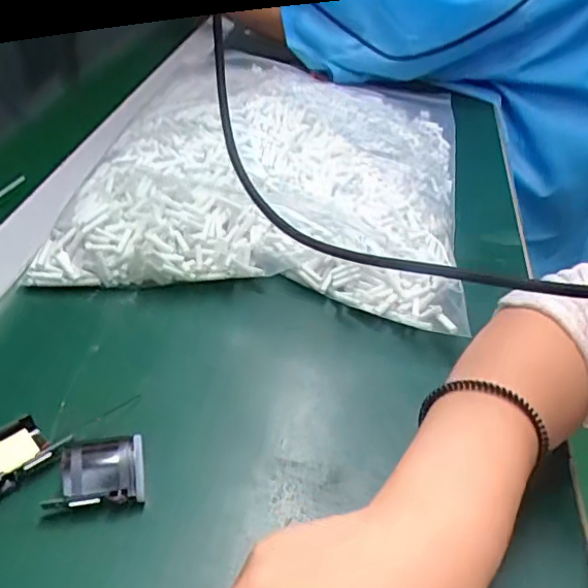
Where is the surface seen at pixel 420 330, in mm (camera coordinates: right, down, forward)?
(90, 26, 412)

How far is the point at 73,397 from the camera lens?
0.360 m

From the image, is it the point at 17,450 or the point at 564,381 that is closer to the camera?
the point at 564,381

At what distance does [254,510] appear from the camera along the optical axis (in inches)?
12.34

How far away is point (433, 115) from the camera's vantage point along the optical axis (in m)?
0.681

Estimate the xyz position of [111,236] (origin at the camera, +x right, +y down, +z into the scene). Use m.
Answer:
(-0.136, -0.043, 0.432)

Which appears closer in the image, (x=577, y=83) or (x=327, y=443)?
(x=327, y=443)

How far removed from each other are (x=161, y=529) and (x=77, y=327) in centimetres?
16.5

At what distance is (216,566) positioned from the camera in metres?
0.291

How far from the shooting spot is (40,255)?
0.434 m

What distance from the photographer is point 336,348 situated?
1.350 ft

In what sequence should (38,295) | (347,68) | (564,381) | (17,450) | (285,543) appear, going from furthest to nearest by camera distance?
(347,68)
(38,295)
(17,450)
(564,381)
(285,543)

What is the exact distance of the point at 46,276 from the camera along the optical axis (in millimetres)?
427

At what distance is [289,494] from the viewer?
0.322 metres

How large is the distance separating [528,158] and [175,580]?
0.705 metres

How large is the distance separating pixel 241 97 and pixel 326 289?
0.820 feet

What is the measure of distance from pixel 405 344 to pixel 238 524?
0.580ft

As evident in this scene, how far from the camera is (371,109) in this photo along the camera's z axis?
634mm

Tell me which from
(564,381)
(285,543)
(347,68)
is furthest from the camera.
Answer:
(347,68)

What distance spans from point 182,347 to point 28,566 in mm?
160

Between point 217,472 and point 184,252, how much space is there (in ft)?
0.584

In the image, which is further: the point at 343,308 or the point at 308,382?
the point at 343,308

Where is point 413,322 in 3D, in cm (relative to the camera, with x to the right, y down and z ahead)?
(8.5, 2.0, 41.2)
